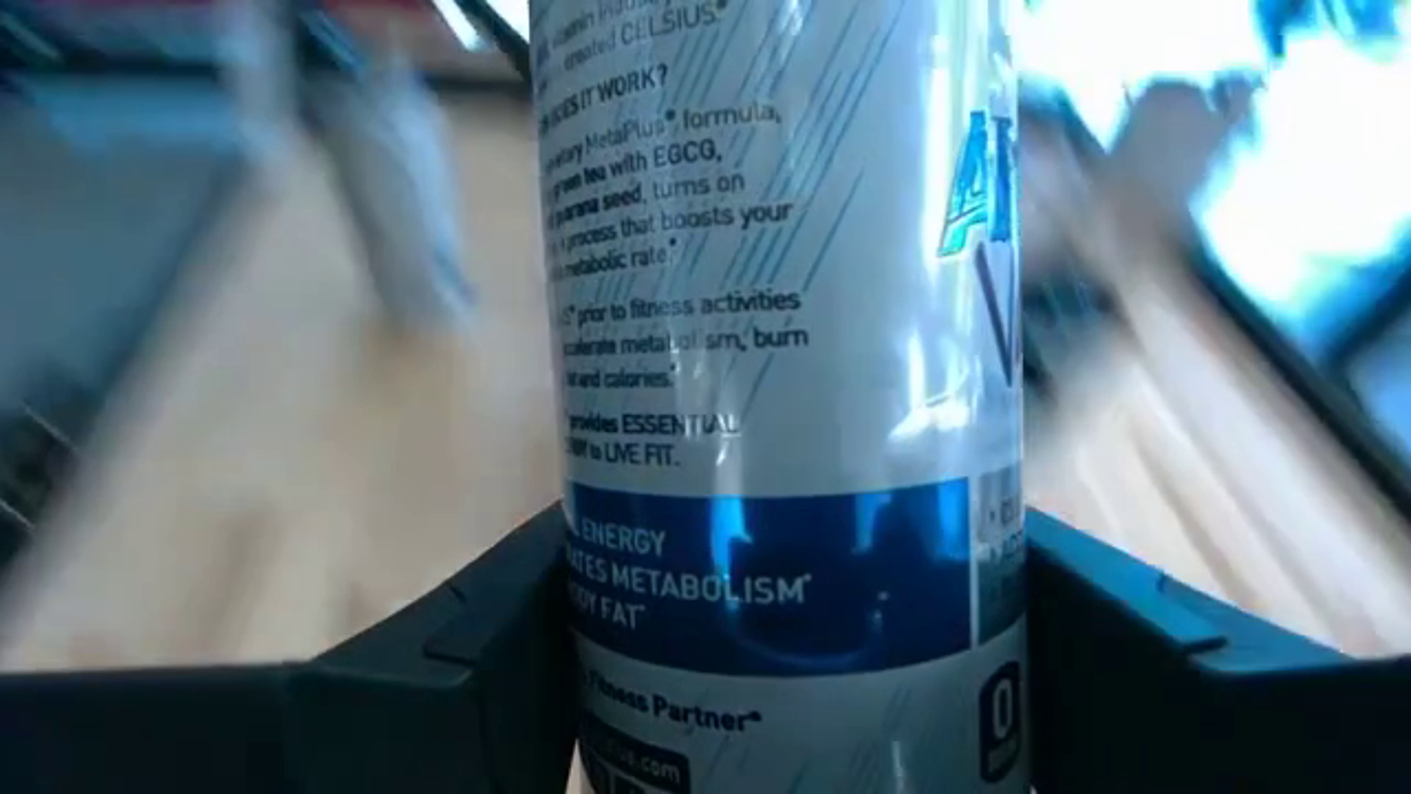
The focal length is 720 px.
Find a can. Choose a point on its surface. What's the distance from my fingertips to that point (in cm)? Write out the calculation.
Where the fingertips would meet: at (788, 519), depth ≈ 10.9 cm
Can: at (781, 234), depth ≈ 6.7 cm
Forward = object depth - fingertip depth = 6.7 - 10.9 = -4.2 cm
Right of the fingertips ≈ -0.5 cm
Down from the fingertips ≈ -3.4 cm
Total distance = sqrt(forward^2 + right^2 + down^2) = sqrt((-4.2)^2 + (-0.5)^2 + (-3.4)^2) = 5.4 cm
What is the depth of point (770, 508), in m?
0.067
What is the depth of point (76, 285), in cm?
44.0
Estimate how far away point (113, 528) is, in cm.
33.6
